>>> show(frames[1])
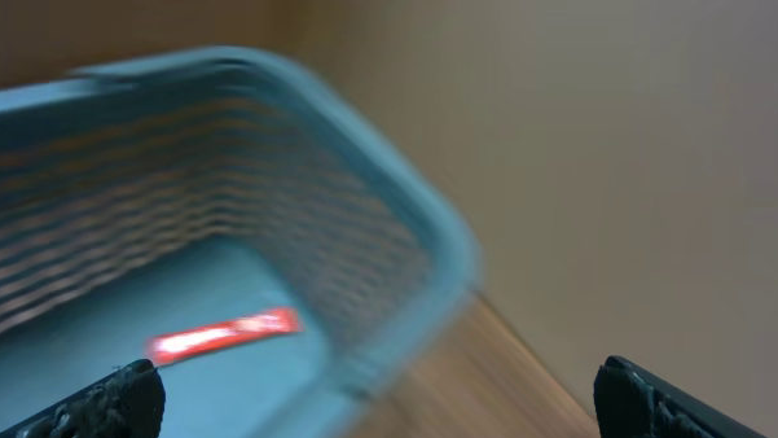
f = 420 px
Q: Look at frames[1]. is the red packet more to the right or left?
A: left
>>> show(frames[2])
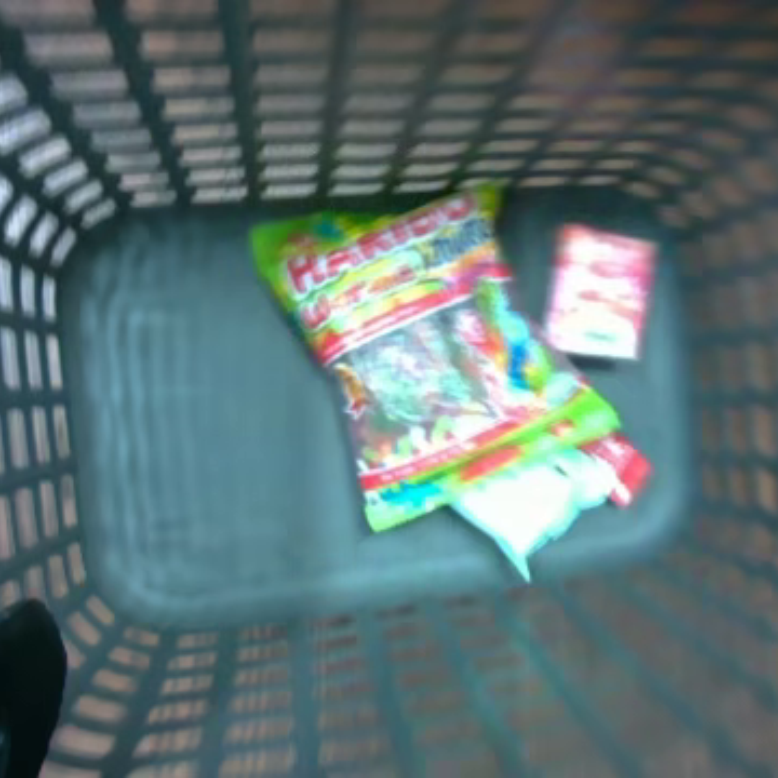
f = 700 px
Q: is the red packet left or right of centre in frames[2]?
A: right
